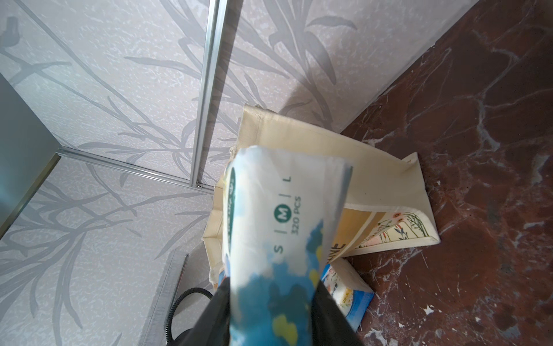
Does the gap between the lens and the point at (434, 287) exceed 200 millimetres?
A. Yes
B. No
A
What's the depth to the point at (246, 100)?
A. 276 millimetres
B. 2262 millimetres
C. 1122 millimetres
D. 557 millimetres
D
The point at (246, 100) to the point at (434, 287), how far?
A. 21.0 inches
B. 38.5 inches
A
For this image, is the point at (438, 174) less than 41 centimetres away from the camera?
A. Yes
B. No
A
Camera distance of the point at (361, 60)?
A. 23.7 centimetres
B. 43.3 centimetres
B
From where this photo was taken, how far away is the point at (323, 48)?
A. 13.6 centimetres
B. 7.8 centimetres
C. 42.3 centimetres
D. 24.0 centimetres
C
